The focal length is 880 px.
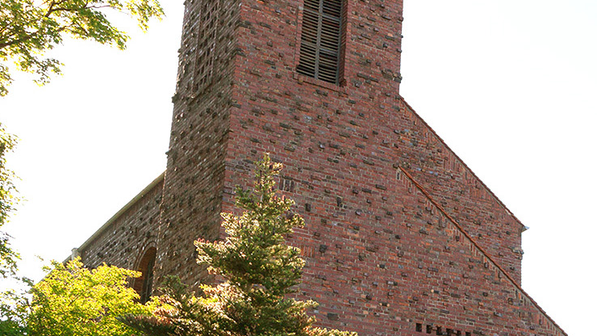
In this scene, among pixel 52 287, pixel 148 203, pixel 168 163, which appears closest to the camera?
pixel 52 287

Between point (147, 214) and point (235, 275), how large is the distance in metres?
12.5

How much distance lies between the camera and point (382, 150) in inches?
786

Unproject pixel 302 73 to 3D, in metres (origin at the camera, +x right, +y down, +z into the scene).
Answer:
(0.08, -2.13, 20.02)

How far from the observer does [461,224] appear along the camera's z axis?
2385 centimetres

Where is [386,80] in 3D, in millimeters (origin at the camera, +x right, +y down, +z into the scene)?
(2054, -2038, 20796)

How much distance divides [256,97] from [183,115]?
110 inches

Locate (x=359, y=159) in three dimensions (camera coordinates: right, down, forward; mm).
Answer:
(1336, -183, 19561)

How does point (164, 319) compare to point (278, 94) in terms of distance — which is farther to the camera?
point (278, 94)

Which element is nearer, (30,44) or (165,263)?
(30,44)

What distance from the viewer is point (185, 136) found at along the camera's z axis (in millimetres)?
20506

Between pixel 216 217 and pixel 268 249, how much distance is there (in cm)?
515

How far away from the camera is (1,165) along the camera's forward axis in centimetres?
1676

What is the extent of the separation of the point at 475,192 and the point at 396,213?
5595 mm

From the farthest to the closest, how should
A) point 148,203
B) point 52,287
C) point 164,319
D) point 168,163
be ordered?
point 148,203
point 168,163
point 52,287
point 164,319

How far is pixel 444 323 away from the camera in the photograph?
19.0 meters

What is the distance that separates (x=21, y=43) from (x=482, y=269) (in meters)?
11.0

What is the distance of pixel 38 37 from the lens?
15.2 metres

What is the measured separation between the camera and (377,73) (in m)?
20.7

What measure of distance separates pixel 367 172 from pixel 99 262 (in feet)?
42.3

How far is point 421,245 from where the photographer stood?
19.4m

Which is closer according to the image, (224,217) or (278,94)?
(224,217)

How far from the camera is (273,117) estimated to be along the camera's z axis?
18951 millimetres
